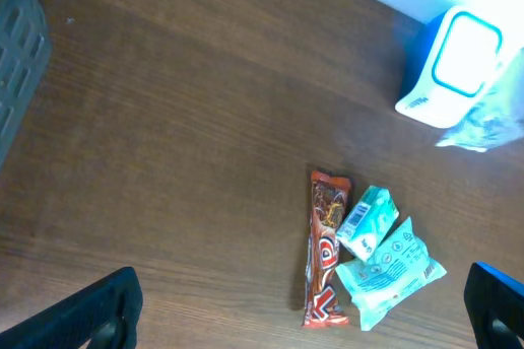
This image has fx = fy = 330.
- forward gap from the jaw tips along the gripper's axis to the teal packet at [380, 281] (metres): 0.207
- the teal packet at [380, 281] sideways correction (metres; positive means right): 0.084
